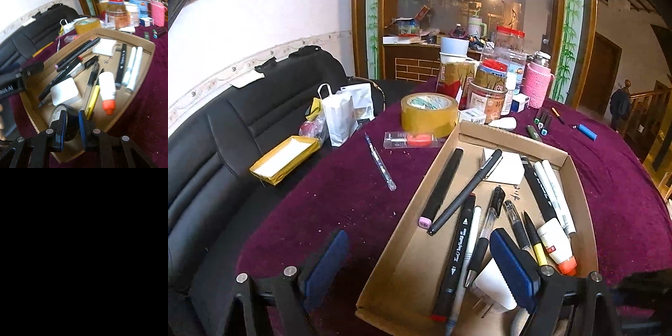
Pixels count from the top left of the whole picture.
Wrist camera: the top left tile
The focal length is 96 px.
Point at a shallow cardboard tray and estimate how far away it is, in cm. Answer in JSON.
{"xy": [148, 58], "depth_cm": 17.1}
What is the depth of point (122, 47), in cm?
20.7
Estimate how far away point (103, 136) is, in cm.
7.0
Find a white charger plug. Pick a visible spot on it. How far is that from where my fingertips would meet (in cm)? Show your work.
Where the fingertips would meet: pixel (71, 114), depth ~ 12.9 cm
White charger plug: pixel (64, 91), depth ~ 17.4 cm
Ahead = object depth - fingertip depth = 17.4 - 12.9 = 4.5 cm
Right of the fingertips ~ -1.3 cm
Down from the fingertips ~ -3.0 cm
Total distance = sqrt(ahead**2 + right**2 + down**2) = sqrt(4.5**2 + (-1.3)**2 + (-3.0)**2) = 5.6 cm
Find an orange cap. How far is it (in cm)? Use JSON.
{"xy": [109, 105], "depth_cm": 13.6}
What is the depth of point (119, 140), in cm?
6.6
